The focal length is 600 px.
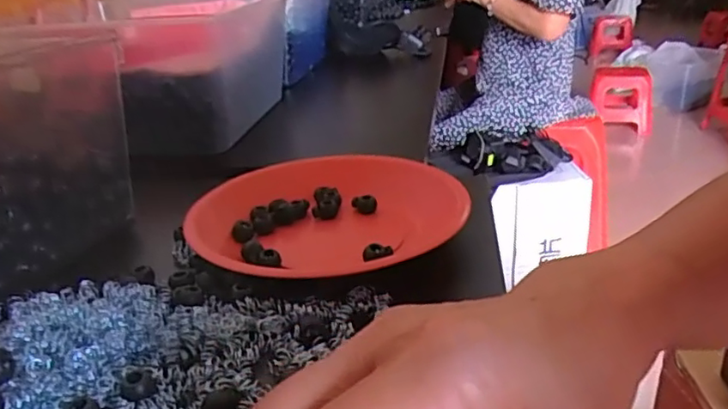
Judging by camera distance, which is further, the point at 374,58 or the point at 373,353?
the point at 374,58

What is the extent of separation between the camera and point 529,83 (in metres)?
1.617

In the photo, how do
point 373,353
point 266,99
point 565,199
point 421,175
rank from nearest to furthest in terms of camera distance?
point 373,353 → point 421,175 → point 266,99 → point 565,199

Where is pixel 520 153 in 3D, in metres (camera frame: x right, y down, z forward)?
(0.346, -0.113, 1.325)

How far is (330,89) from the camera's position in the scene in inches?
40.09

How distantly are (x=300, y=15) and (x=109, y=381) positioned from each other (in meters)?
0.811

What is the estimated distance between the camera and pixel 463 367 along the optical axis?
151 millimetres

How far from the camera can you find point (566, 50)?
63.64 inches

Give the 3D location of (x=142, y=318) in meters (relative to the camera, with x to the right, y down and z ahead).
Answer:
(-0.118, 0.061, 0.319)

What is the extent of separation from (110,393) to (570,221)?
3.880 ft

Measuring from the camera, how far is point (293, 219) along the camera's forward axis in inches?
18.06

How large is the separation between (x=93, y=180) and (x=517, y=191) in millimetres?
973

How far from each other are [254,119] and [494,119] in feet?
3.268

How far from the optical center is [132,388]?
0.898ft

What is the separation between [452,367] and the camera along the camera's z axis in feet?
0.493

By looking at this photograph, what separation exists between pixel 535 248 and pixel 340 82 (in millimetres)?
587

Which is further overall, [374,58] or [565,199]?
[565,199]

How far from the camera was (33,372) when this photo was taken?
274mm

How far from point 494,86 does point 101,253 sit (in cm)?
139.1

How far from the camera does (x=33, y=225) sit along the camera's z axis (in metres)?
0.395

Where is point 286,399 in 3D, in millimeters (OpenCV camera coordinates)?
(-21, 53, 163)

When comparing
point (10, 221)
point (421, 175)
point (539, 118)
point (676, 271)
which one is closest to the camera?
point (676, 271)

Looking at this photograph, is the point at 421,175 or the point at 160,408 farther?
the point at 421,175
